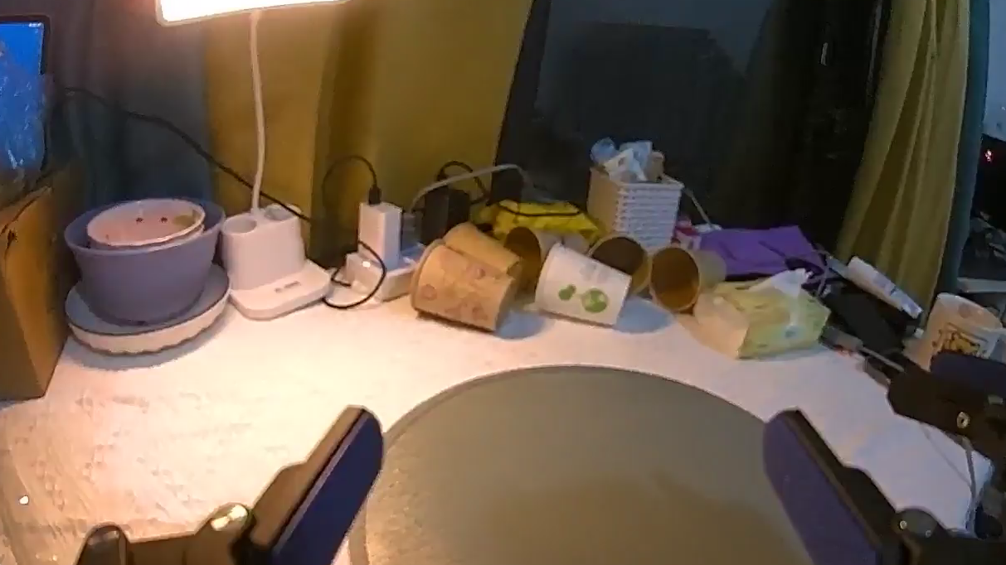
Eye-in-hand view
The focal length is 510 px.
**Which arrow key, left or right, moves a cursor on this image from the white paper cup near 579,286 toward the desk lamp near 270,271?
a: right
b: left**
b

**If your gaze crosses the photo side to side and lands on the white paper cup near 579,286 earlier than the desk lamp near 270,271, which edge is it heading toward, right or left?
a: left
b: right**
a

